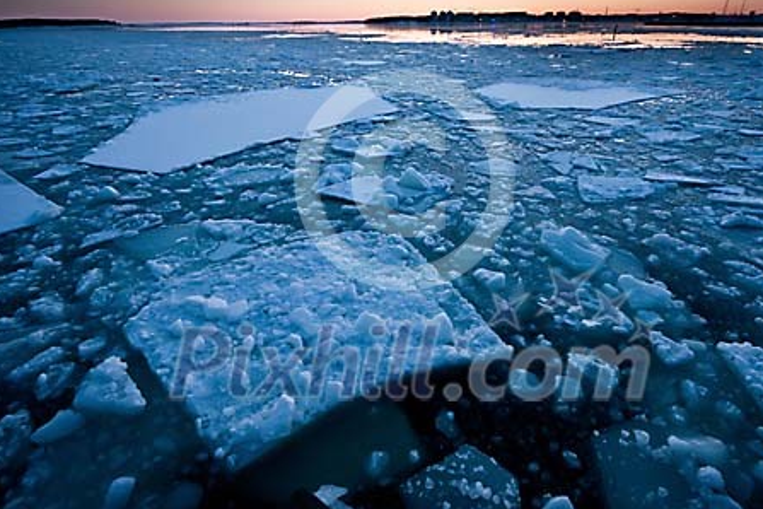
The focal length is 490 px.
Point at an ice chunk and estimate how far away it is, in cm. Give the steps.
Pixel: (296, 335)
Opposite edges: (152, 366), (466, 304)
Size in pixels = √((466 - 152)² + (366 - 304)²) = 320 px
Actual size ≈ 300.0 cm
Depth = focal length · actual size / size in pixels = 490 · 300.0 / 320 = 459.4 cm
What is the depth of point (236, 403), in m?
3.928
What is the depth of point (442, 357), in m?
4.383
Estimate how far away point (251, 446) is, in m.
3.644
